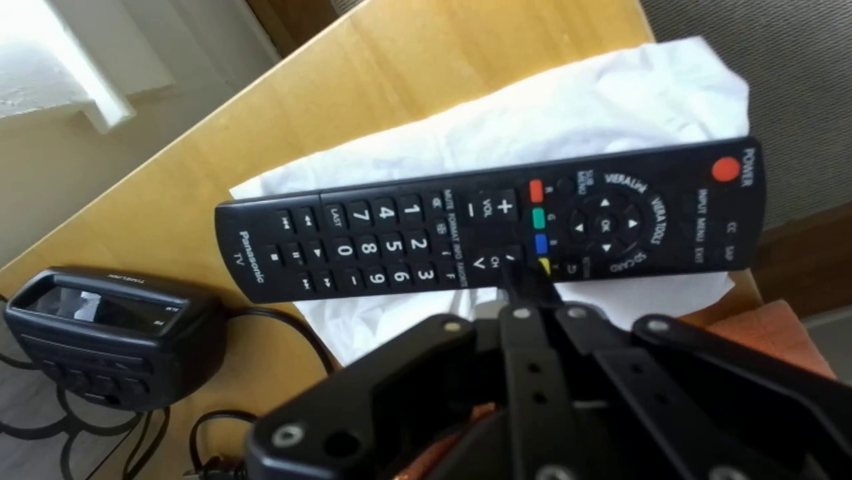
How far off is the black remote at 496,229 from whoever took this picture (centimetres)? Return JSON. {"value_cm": 18.9}
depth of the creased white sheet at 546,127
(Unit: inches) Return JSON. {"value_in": 7.3}
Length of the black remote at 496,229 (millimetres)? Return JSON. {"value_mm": 214}
